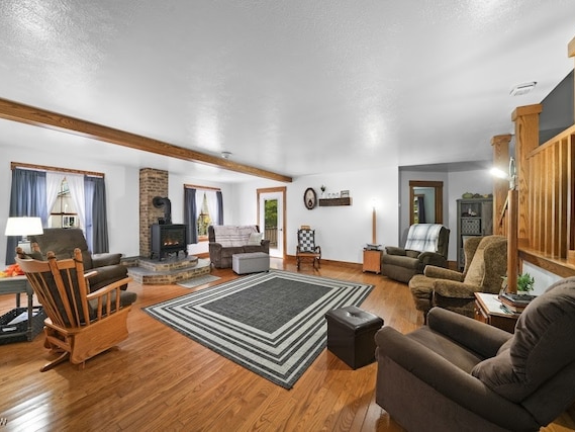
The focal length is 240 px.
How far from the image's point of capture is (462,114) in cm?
280

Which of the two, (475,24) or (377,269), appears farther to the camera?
(377,269)

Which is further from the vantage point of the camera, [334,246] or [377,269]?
[334,246]

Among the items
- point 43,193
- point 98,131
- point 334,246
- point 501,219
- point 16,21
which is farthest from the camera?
point 334,246

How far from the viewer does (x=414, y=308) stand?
354cm

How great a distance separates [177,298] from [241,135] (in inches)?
106

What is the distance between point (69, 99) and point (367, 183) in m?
5.59

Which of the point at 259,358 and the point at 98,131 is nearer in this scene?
the point at 259,358

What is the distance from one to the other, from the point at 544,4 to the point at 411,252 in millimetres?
4321

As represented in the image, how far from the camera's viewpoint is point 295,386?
6.15 ft

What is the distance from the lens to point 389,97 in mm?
2322

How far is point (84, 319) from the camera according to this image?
198 centimetres

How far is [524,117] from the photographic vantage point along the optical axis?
253 cm

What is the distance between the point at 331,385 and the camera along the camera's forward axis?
1909 millimetres

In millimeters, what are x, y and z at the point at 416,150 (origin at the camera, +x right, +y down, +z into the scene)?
(2217, -1141, 4285)

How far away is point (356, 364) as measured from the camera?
2.11 m

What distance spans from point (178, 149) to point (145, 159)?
1506 millimetres

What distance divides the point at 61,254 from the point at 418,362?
4.65m

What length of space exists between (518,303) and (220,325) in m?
2.73

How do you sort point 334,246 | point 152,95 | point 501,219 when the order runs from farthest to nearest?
point 334,246, point 501,219, point 152,95

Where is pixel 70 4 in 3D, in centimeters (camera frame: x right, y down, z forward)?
(-112, -108, 116)

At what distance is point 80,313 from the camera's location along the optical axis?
195 cm

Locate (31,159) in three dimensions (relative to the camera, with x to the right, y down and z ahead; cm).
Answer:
(-463, -103, 404)
